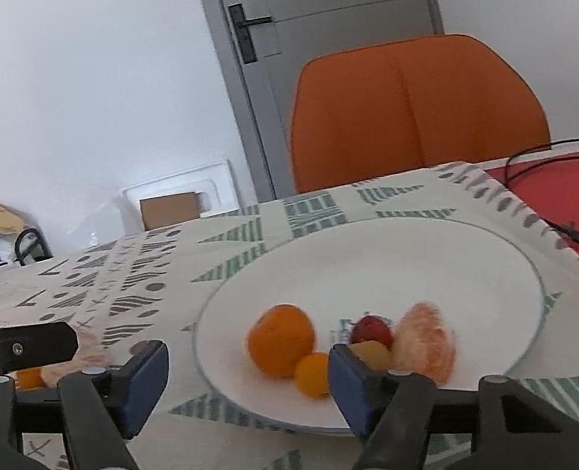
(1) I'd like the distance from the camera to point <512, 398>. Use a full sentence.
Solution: Looking through the camera, point <512, 398> is about 3.1 in away.
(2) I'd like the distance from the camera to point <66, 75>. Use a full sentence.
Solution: Looking through the camera, point <66, 75> is about 61.6 in away.
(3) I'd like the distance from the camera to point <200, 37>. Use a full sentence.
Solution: Looking through the camera, point <200, 37> is about 61.0 in away.
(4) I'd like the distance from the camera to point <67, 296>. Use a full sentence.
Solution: Looking through the camera, point <67, 296> is about 17.2 in away.
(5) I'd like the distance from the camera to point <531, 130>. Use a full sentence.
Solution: Looking through the camera, point <531, 130> is about 26.8 in away.
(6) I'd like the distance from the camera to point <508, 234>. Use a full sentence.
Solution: Looking through the camera, point <508, 234> is about 13.2 in away.
